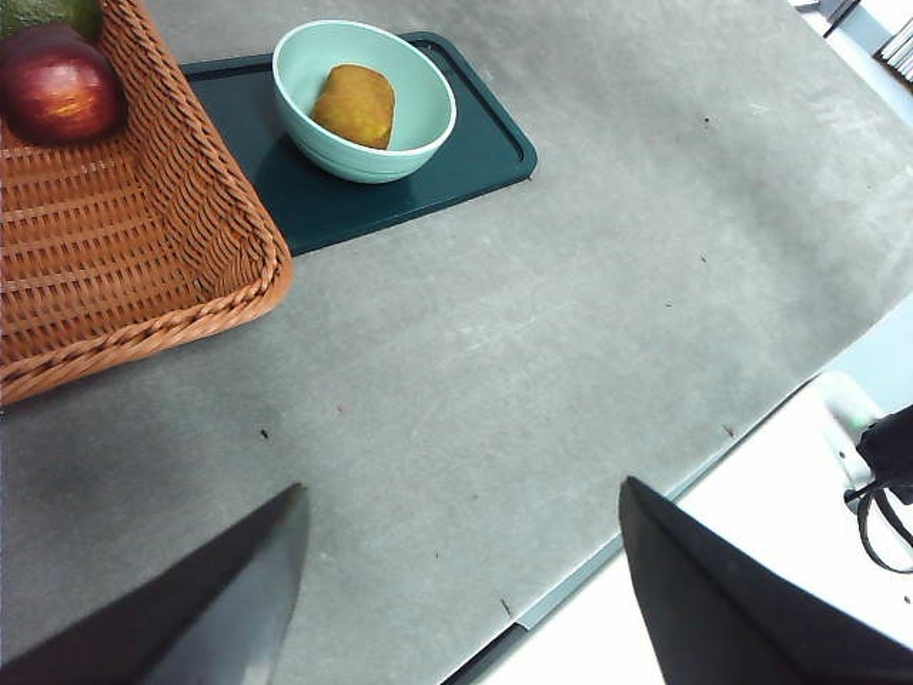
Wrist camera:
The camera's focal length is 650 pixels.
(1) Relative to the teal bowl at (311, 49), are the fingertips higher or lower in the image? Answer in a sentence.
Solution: The fingertips are lower in the image.
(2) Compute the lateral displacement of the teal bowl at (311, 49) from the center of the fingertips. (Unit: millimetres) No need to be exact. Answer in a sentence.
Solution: The left/right displacement of the teal bowl relative to the tool tip is 107 mm left.
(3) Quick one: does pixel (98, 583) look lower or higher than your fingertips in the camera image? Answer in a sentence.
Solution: Pixel (98, 583) is lower in the camera image.
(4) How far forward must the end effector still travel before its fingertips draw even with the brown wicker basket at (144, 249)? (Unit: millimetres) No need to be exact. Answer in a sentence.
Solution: Along the tool axis, the brown wicker basket sits beyond the tool tip by 254 mm.
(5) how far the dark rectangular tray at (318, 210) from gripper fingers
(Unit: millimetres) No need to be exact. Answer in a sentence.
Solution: The distance from the fingertips to the dark rectangular tray is 343 mm.
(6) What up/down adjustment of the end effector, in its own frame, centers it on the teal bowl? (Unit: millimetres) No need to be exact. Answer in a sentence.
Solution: Viewed through the wrist-mounted camera, the teal bowl is displaced vertically from the gripper's boresight by 104 mm up.
